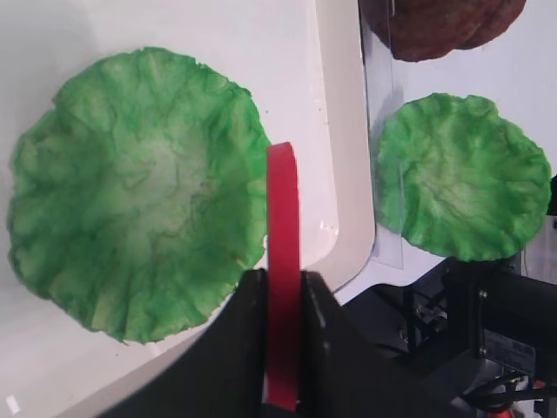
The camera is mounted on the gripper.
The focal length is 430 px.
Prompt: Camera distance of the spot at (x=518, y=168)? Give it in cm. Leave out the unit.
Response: 25.5

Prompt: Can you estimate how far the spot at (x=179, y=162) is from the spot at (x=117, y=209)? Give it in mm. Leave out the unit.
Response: 32

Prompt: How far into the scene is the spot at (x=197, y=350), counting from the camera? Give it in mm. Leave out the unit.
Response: 77

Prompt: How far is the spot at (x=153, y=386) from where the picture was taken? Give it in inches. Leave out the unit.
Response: 2.6

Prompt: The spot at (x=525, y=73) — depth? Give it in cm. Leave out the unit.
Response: 43.6

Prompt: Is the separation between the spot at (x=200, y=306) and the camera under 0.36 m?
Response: Yes.

